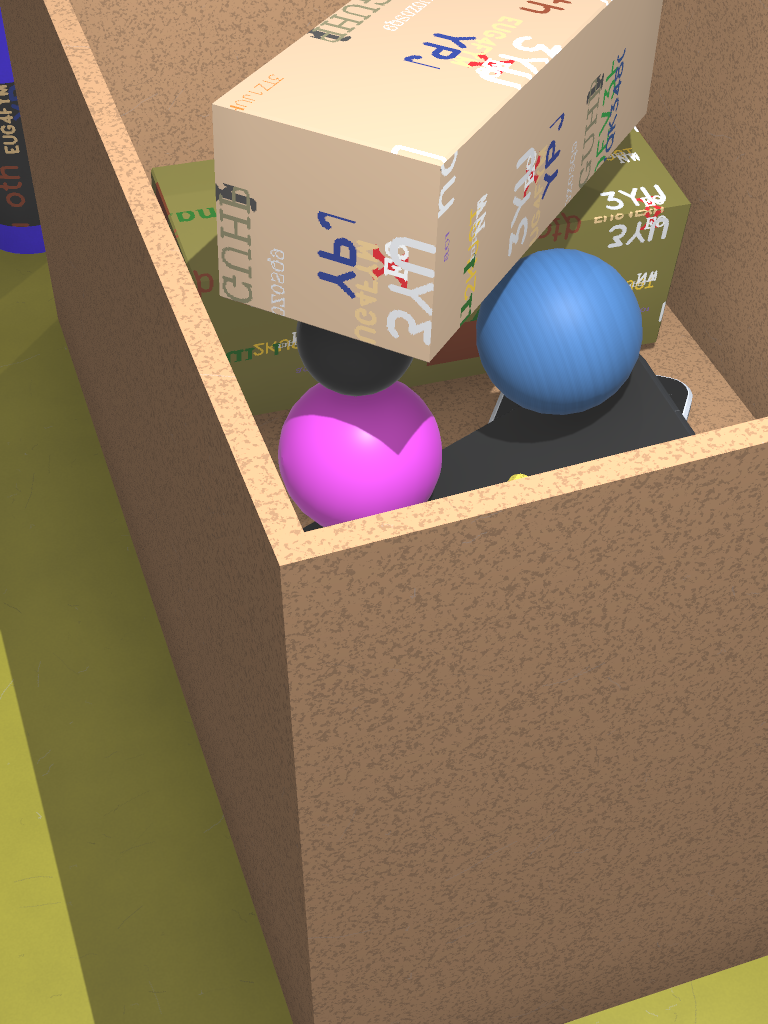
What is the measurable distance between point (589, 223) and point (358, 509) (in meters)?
0.161

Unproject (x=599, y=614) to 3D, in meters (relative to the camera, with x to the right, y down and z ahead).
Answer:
(0.046, 0.022, 0.346)

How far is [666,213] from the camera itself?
0.631 m

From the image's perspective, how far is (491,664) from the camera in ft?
1.131

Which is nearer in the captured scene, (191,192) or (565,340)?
(565,340)

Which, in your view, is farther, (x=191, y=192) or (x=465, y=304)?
(x=191, y=192)

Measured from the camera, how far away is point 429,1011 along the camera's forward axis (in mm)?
441

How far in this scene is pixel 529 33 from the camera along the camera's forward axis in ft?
1.677

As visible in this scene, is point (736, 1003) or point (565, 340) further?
point (565, 340)

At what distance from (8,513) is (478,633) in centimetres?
33.4

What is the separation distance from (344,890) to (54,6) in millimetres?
257

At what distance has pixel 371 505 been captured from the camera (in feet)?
1.780

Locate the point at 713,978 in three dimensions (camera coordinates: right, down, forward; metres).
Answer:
(0.098, 0.139, 0.484)

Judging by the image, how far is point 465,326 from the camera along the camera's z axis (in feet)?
2.105

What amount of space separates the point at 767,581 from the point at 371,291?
0.172 m

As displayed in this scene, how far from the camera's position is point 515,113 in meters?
0.486

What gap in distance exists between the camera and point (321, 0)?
64.5 cm
